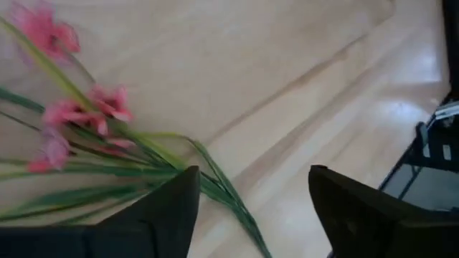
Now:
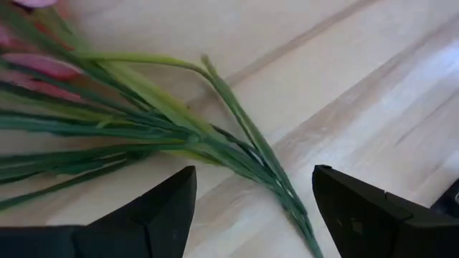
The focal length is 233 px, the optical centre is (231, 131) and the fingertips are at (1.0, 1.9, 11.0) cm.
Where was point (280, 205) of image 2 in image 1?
[239, 219]
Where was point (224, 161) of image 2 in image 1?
[202, 190]
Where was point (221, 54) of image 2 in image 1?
[200, 130]
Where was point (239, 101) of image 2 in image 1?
[210, 154]
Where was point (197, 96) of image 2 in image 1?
[185, 153]
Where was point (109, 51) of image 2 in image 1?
[143, 131]
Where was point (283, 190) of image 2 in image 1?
[239, 208]
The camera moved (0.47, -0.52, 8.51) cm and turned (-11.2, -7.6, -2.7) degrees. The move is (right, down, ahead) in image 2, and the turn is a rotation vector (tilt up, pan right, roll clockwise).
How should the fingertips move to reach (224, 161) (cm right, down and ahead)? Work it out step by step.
Same point in image 1: (202, 190)
Lens distortion: small, but the parallax is too slight for a reliable depth
Depth by eye ≈ 12.3 cm
Right of the camera = (x − centre x) × depth / focal length = (224 − 231) × 12.3 / 233 = -0.4 cm
Down from the camera = (y − centre y) × depth / focal length = (161 − 131) × 12.3 / 233 = 1.6 cm
From the fingertips = (right, down, depth) − fingertips = (-0.4, 1.6, 12.3) − (1.0, 1.9, 11.0) = (-1.4, -0.3, 1.3) cm
Between the fingers? maybe
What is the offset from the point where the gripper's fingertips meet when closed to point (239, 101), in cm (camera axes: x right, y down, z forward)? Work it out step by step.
Same point in image 1: (210, 154)
Lens distortion: small
Without the rotation = (210, 154) rotated by (11.2, 7.6, 2.7) degrees = (241, 108)
Disparity in y = 108 − 101 = 7 px, too small to triangulate
Depth by eye ≈ 12.2 cm
Right of the camera = (x − centre x) × depth / focal length = (239 − 231) × 12.2 / 233 = 0.4 cm
Down from the camera = (y − centre y) × depth / focal length = (101 − 131) × 12.2 / 233 = -1.6 cm
From the fingertips = (right, down, depth) − fingertips = (0.4, -1.6, 12.2) − (1.0, 1.9, 11.0) = (-0.6, -3.5, 1.2) cm
Between the fingers? no
